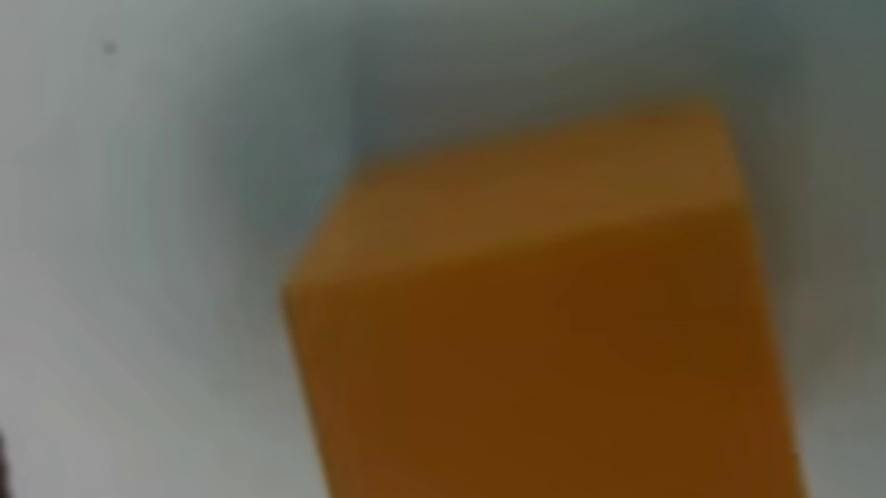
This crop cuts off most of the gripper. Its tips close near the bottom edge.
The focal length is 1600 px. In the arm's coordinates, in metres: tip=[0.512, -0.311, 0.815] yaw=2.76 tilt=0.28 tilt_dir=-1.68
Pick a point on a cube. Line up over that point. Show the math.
Cube: pixel (560, 404)
Spot straight below the gripper: (586, 442)
Error right in the image ~ -0.002 m
Error up in the image ~ 0.003 m
Image right, in the arm's axes = (cos(yaw), sin(yaw)) = (cos(2.76), sin(2.76)) = (-0.928, 0.372)
Image up, in the arm's axes = (-sin(yaw), cos(yaw)) = (-0.372, -0.928)
Move = error right * image right + error up * image up = -0.002 * (-0.928, 0.372) + 0.003 * (-0.372, -0.928) = (0.001, -0.004) m
Goal = tip + move = (0.512, -0.311) + (0.001, -0.004) = (0.513, -0.315) m
Length of the move = sqrt(0.001**2 + (-0.004)**2) = 0.004 m
Lined up before moving (within 0.02 m)? 0.004 < 0.02, so yes
